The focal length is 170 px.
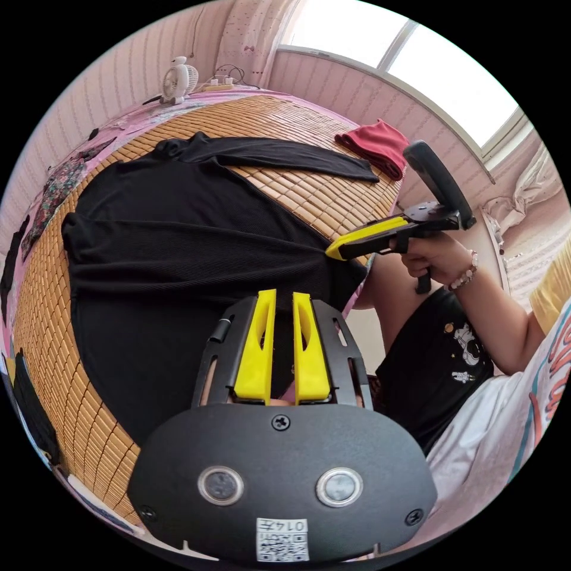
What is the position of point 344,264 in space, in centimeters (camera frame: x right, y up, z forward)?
(9.5, 4.5, 27.6)

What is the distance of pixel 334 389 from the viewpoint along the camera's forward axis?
61 millimetres

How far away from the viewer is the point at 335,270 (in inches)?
10.73

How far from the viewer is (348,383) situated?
6.3 centimetres

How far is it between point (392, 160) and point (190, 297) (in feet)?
2.170

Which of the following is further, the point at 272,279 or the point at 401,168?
the point at 401,168

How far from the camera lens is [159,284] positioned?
0.207 m

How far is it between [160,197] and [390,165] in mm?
647

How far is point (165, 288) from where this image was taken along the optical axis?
207mm

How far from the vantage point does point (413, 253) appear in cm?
17.7

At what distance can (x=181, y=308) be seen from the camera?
0.679ft

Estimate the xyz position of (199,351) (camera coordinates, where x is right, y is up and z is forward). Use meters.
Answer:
(-0.119, -0.081, 0.196)

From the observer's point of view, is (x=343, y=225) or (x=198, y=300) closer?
(x=198, y=300)

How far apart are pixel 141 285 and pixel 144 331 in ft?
0.229

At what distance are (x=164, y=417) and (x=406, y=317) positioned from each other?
432mm

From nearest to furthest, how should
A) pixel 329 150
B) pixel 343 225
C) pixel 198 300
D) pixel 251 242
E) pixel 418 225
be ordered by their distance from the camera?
pixel 418 225 < pixel 198 300 < pixel 251 242 < pixel 343 225 < pixel 329 150

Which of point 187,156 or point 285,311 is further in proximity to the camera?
point 187,156

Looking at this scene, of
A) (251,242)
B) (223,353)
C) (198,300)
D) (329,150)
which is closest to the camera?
(223,353)

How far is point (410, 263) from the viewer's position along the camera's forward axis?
0.204 m

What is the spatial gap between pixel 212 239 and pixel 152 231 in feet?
0.397

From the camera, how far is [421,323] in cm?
23.3

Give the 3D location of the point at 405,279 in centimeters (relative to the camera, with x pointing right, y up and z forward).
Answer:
(23.0, 2.1, 28.3)

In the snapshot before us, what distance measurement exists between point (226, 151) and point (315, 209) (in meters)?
0.270
